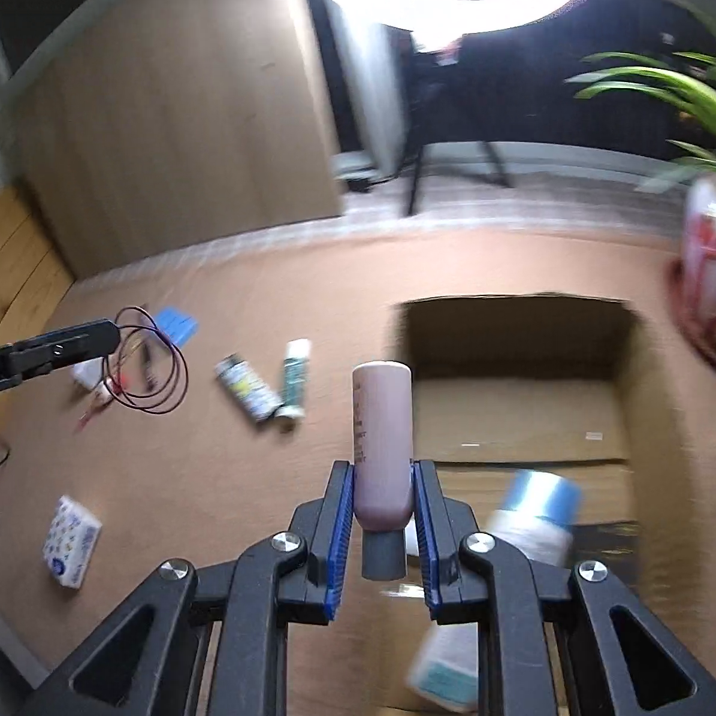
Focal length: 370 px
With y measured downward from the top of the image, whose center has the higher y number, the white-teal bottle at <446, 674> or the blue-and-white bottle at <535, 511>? the white-teal bottle
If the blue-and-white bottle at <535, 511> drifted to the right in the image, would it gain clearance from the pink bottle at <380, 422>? yes
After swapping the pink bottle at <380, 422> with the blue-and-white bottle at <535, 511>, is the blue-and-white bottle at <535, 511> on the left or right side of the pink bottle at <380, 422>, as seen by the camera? left
